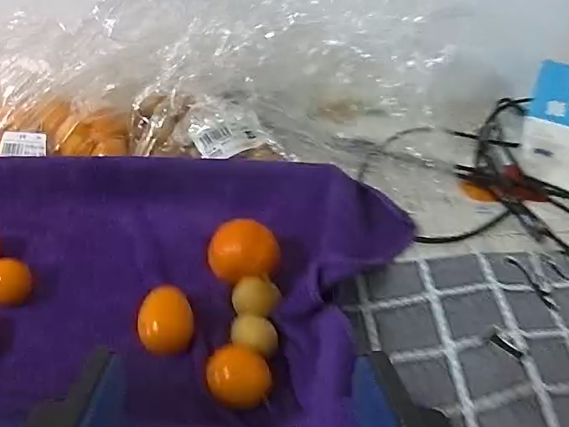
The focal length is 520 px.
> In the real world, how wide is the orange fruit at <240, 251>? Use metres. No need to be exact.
About 0.04 metres.
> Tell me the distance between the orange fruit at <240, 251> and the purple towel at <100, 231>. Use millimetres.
The distance is about 121 millimetres.
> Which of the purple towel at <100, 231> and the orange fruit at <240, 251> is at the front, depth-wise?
That would be the orange fruit.
